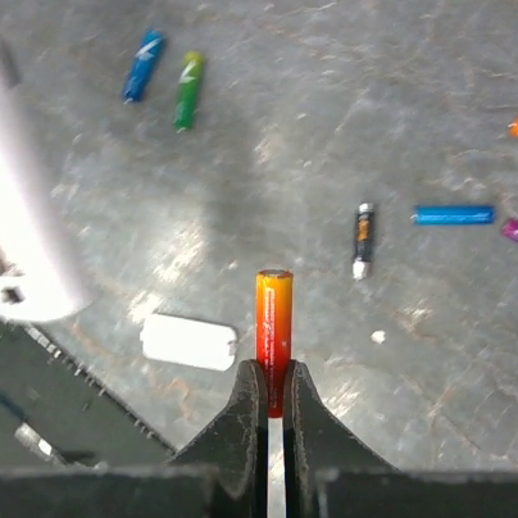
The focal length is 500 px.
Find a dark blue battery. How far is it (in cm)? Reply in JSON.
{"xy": [153, 44], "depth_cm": 28.9}
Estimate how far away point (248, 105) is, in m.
0.29
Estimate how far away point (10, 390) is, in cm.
35.6
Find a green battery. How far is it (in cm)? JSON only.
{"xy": [192, 73], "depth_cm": 28.7}
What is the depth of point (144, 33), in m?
0.30
